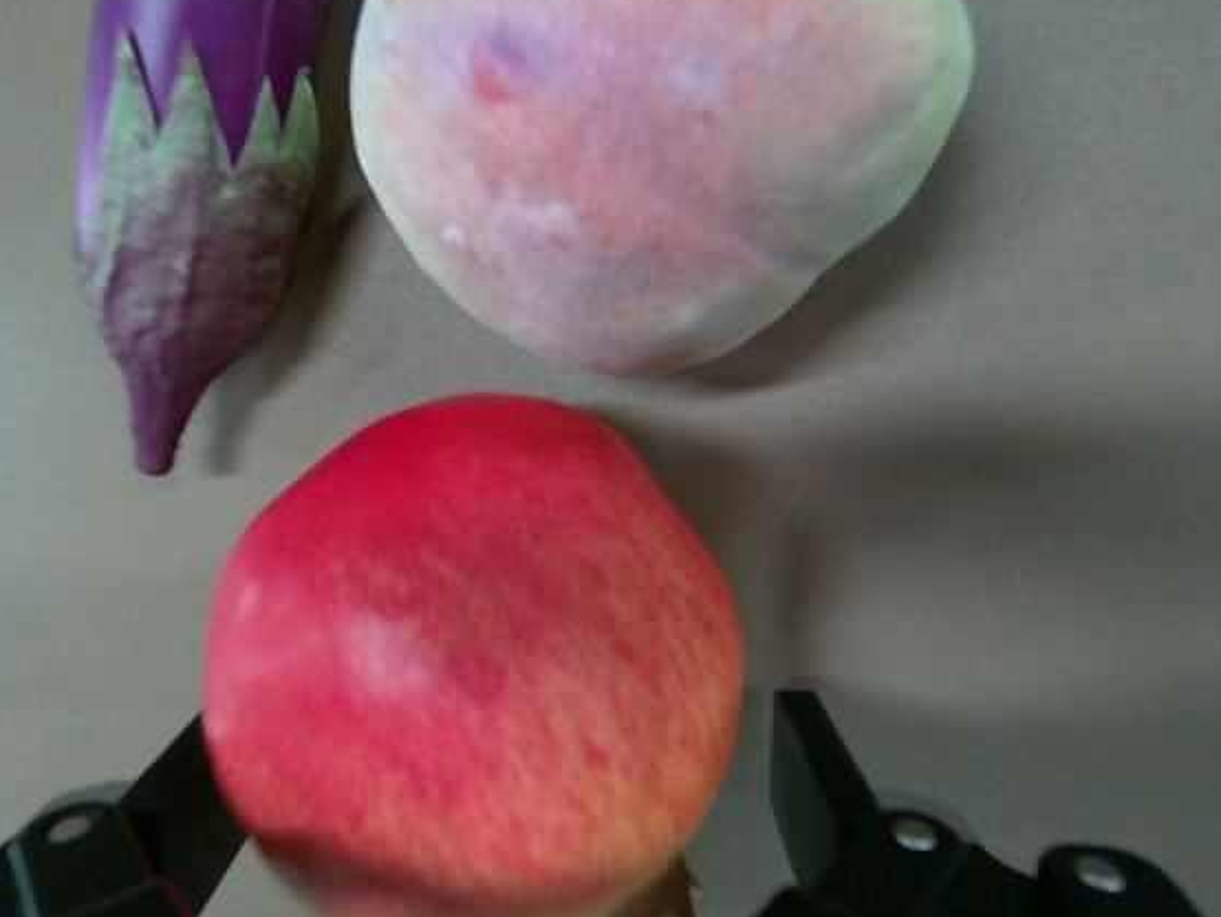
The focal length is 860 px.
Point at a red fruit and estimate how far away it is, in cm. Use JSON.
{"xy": [474, 695], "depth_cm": 10.2}
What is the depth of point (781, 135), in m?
0.096
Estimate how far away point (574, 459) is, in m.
0.118
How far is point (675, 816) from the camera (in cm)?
10.8
